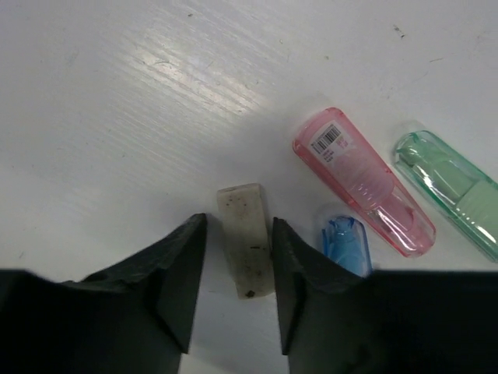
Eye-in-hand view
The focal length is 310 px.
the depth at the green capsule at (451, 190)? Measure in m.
0.14 m

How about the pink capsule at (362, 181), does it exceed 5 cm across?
no

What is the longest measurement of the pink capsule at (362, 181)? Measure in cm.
9 cm

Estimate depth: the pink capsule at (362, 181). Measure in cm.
14 cm

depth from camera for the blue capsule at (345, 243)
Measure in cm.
14 cm

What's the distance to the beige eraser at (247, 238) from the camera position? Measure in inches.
6 in

